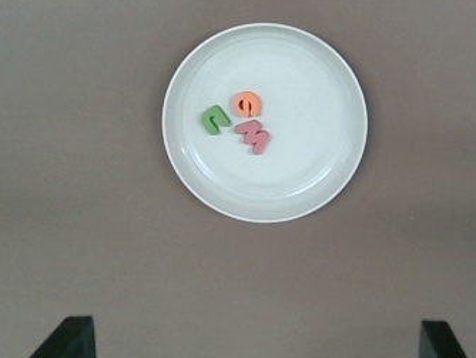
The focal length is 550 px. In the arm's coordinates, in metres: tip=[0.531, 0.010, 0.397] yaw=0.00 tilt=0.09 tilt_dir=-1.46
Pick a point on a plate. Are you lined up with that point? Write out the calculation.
Plate: at (309, 109)
Spot straight below the gripper: (279, 109)
Offset right in the image ≈ 0.030 m
Offset up in the image ≈ 0.000 m
Image right, in the arm's axes = (cos(yaw), sin(yaw)) = (cos(0.00), sin(0.00)) = (1.000, 0.000)
Image up, in the arm's axes = (-sin(yaw), cos(yaw)) = (0.000, 1.000)
Move = offset right × image right + offset up × image up = 0.030 × (1.000, 0.000) + 0.000 × (0.000, 1.000) = (0.030, 0.000) m
Goal = tip + move = (0.531, 0.010) + (0.030, 0.000) = (0.561, 0.010) m
Length of the move = √(0.030² + 0.000²) = 0.030 m
Lined up (within 0.02 m)? 0.030 ≥ 0.02, so no
